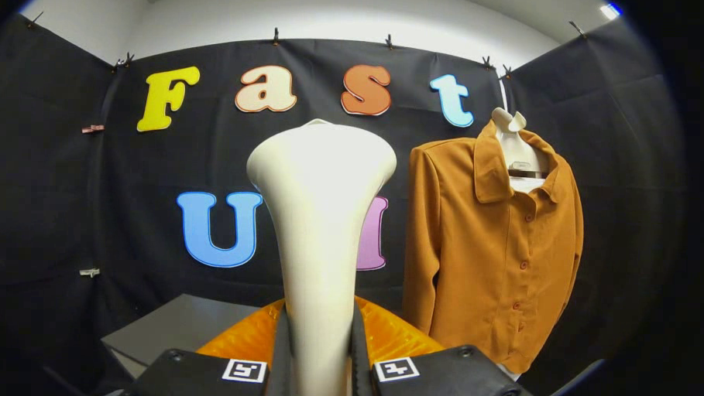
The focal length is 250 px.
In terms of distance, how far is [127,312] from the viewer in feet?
2.331

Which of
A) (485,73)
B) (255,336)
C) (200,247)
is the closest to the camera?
(255,336)

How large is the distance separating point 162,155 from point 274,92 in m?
0.533

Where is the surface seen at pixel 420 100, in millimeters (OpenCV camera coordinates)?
(297, -457, 960)

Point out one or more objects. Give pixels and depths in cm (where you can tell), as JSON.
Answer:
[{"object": "shirt", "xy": [494, 249], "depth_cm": 38.0}, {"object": "steamer", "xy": [320, 210], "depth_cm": 11.7}, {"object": "pale hanger", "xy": [515, 148]}, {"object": "grey box", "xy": [169, 330], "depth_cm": 33.1}]

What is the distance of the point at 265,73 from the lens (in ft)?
2.816

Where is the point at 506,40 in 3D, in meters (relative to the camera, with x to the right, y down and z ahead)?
(1.087, -1.170, 1.123)

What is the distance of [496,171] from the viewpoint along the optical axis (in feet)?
1.213

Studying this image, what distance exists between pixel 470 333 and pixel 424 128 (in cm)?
85.0

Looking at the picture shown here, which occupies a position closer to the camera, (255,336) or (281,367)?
(281,367)

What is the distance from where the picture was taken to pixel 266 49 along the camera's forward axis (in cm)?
86.0

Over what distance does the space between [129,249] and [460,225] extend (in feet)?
3.859

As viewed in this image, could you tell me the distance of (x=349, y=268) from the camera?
0.385 ft

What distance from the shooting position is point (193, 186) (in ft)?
2.661

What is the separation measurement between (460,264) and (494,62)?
4.545ft

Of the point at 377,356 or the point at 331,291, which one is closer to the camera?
the point at 377,356

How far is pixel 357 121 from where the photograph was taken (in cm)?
92.1

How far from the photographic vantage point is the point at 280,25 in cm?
88.8
